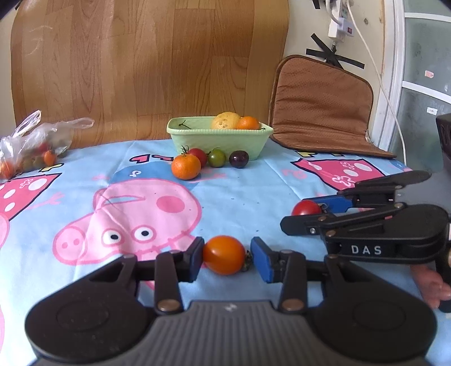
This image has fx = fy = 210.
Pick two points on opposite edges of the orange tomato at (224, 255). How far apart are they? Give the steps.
Physical size ~ 2.8 cm
Edges: (224, 235), (224, 275)
Size in pixels = 275 - 235 = 40 px
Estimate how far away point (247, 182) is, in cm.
27.1
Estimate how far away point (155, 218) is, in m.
0.20
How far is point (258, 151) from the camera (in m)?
0.34
